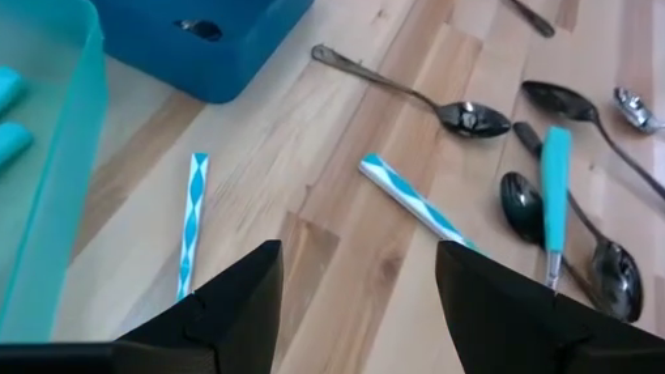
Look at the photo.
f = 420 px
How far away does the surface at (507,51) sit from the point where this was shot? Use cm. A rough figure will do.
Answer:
42 centimetres
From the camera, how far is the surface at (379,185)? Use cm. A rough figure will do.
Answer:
30 centimetres
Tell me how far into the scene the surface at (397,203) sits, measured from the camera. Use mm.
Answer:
301 millimetres
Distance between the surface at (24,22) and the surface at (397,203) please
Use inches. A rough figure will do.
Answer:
10 inches
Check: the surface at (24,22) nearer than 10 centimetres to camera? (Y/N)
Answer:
N
